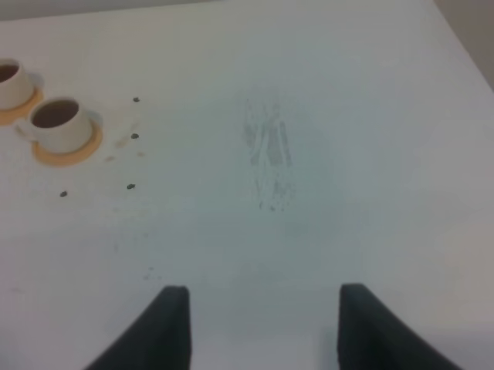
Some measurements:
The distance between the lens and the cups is 505mm.
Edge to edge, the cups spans 57mm.
